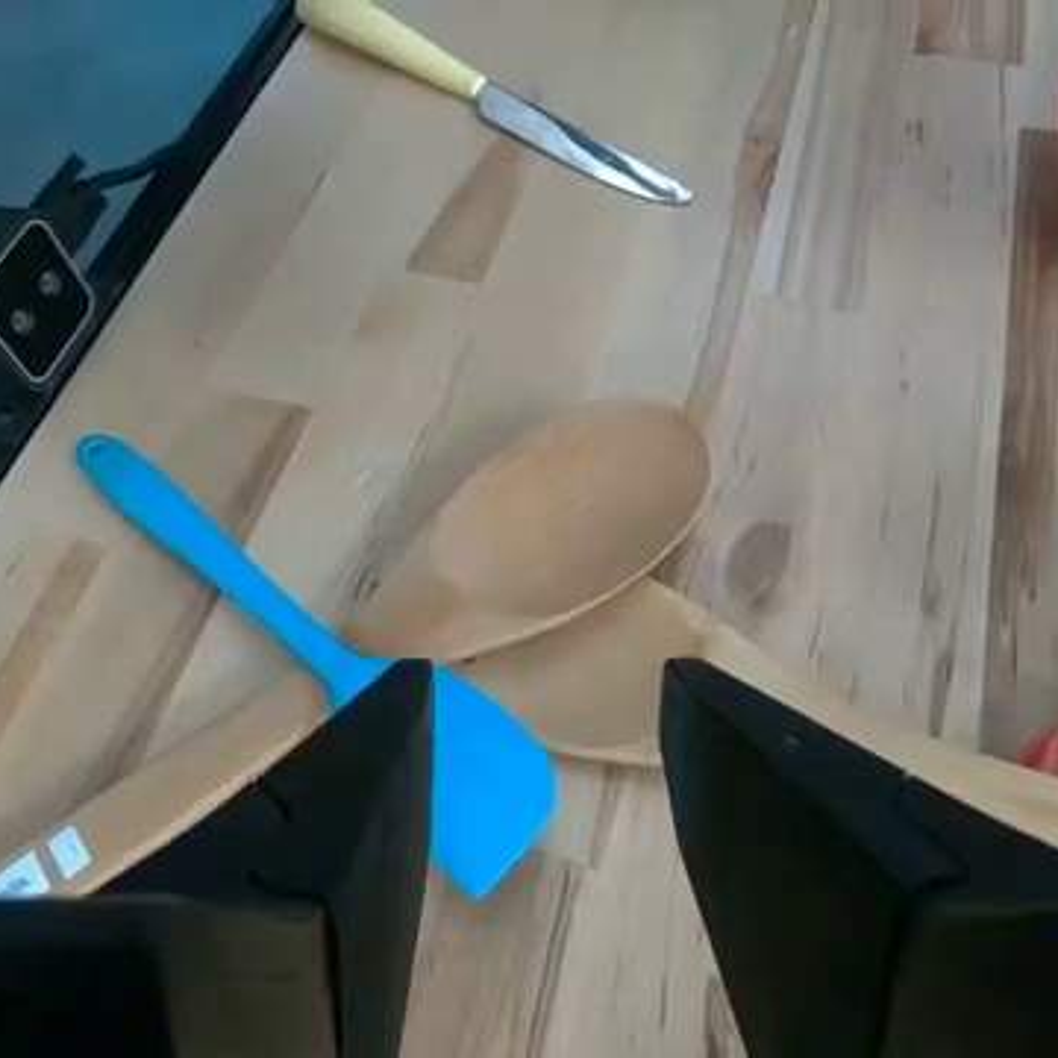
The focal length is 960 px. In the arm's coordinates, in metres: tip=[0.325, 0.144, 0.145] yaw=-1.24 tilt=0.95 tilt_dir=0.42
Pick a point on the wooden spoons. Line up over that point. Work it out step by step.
Wooden spoons: pixel (542, 545)
Going straight down, the gripper lands at: (593, 945)
Gap right in the image ≈ -0.008 m
Gap up in the image ≈ 0.107 m
Image right, in the arm's axes = (cos(yaw), sin(yaw)) = (cos(-1.24), sin(-1.24)) = (0.325, -0.946)
Image up, in the arm's axes = (-sin(yaw), cos(yaw)) = (0.946, 0.325)
Move = gap right × image right + gap up × image up = -0.008 × (0.325, -0.946) + 0.107 × (0.946, 0.325) = (0.099, 0.042) m
Target = tip + move = (0.325, 0.144) + (0.099, 0.042) = (0.424, 0.186) m
Length of the move = √(0.099² + 0.042²) = 0.108 m
Already lined up (within 0.02 m)? 0.108 ≥ 0.02, so no
